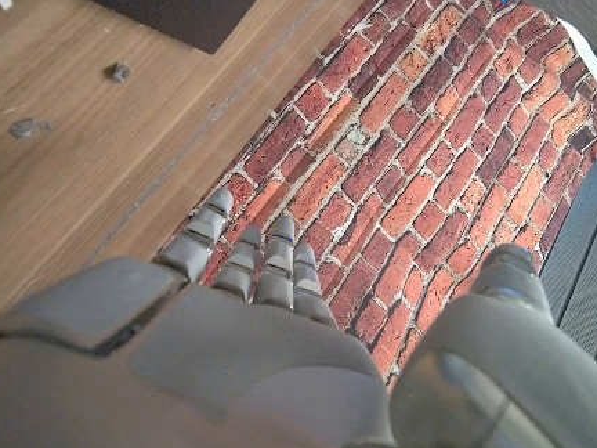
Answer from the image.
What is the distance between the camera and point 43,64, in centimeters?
16.0
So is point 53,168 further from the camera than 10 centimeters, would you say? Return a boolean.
true
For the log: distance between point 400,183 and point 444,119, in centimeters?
22.3
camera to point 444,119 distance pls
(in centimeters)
84.9
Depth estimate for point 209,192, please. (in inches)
26.1
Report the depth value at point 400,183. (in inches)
31.3
